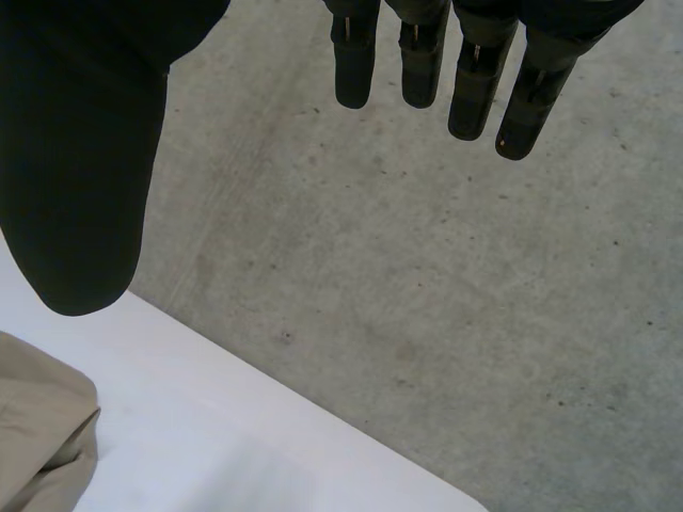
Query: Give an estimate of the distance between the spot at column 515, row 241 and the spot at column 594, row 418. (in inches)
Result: 12.0 in
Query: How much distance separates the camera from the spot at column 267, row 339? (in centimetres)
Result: 71.7 cm
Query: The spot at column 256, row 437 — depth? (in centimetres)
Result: 54.2 cm
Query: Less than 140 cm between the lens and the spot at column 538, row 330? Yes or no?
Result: yes
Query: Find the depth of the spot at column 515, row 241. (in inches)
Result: 25.5 in
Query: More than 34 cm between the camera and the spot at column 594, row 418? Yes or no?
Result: yes
